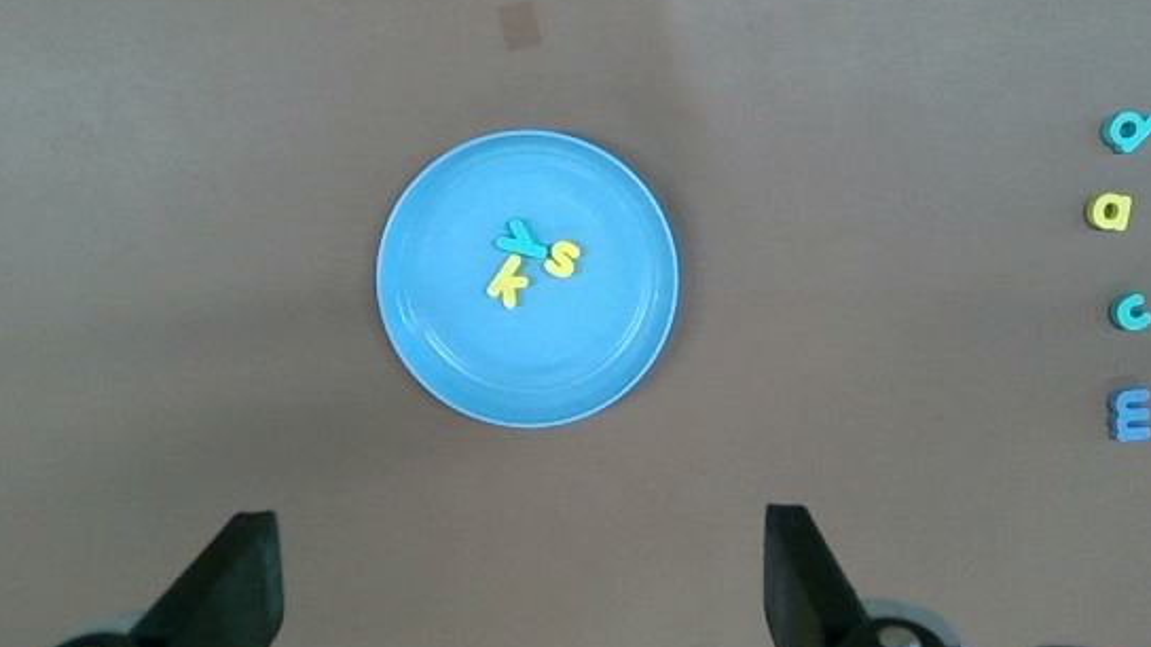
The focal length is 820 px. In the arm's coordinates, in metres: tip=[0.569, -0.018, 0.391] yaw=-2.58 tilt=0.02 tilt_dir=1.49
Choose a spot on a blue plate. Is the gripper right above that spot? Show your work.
Blue plate: pixel (447, 356)
Going straight down, the gripper lands at: (571, 245)
Error right in the picture ≈ -0.085 m
Error up in the picture ≈ -0.074 m
Picture right, in the arm's axes = (cos(yaw), sin(yaw)) = (cos(-2.58), sin(-2.58)) = (-0.846, -0.533)
Picture up, in the arm's axes = (-sin(yaw), cos(yaw)) = (0.533, -0.846)
Move = error right × picture right + error up × picture up = -0.085 × (-0.846, -0.533) + (-0.074) × (0.533, -0.846) = (0.032, 0.108) m
New position = tip + move = (0.569, -0.018) + (0.032, 0.108) = (0.601, 0.090) m
Distance to move = √(0.032² + 0.108²) = 0.113 m
Lined up (within 0.02 m)? 0.113 ≥ 0.02, so no
